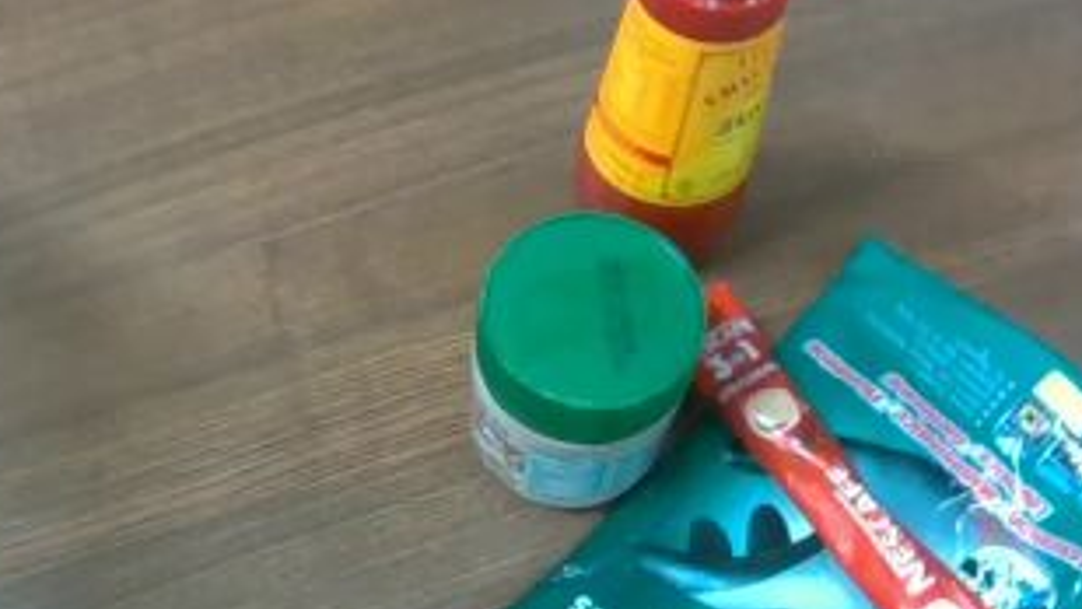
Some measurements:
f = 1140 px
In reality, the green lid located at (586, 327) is 6 centimeters wide.
